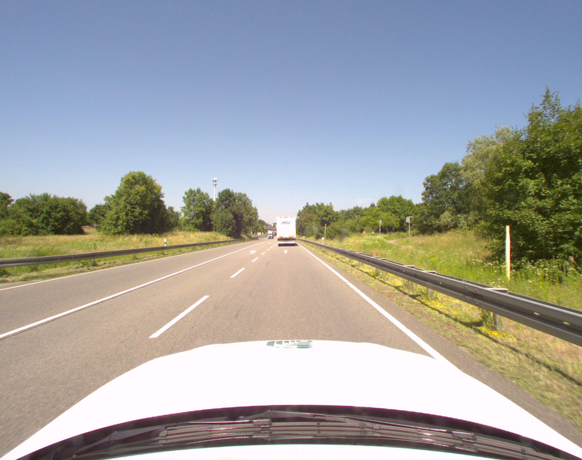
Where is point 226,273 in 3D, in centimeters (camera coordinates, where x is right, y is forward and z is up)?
(-257, 1109, -172)

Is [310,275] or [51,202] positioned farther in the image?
[51,202]

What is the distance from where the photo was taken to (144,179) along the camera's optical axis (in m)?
46.1

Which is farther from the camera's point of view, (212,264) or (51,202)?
(51,202)

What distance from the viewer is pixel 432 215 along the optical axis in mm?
43564

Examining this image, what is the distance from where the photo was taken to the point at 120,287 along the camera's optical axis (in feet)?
27.4

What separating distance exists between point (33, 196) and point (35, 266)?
220ft

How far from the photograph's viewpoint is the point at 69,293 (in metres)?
7.41

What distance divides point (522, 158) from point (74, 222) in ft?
265

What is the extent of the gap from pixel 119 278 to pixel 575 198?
48.7 ft

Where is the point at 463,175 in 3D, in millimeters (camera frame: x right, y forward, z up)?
(21584, 36036, 6729)

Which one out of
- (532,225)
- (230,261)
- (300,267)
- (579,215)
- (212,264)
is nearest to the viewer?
(579,215)

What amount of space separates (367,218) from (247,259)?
37233 millimetres

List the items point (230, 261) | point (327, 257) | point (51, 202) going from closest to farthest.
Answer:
point (230, 261)
point (327, 257)
point (51, 202)

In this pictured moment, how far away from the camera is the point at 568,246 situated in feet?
26.8

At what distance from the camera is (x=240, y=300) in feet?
21.7

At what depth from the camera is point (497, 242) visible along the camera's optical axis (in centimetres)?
1025

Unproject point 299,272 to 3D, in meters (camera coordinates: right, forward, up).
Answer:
(0.31, 11.15, -1.68)

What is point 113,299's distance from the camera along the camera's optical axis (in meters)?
6.72

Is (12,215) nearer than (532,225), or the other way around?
(532,225)

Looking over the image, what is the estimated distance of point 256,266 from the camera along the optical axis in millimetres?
13666

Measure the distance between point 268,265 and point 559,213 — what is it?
36.4ft

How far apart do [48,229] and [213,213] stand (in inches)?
1402
